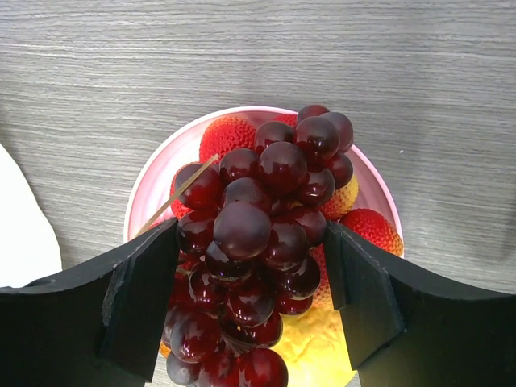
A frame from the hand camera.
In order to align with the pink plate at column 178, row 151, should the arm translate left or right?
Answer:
Left
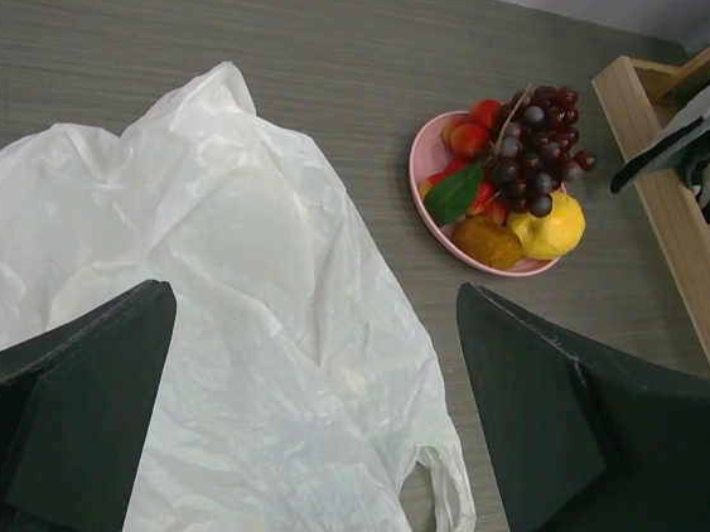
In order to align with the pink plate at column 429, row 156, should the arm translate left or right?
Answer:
Right
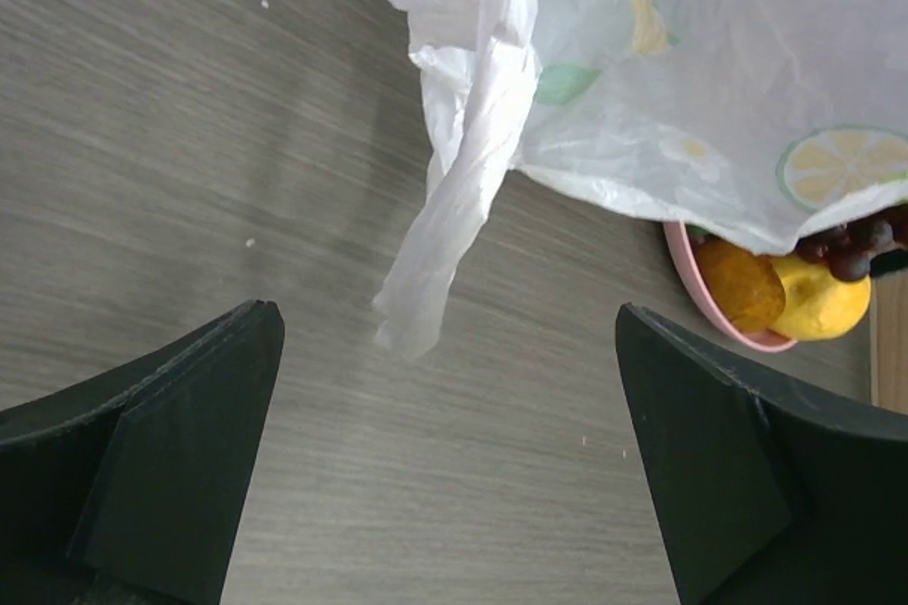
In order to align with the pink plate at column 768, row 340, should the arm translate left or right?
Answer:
Right
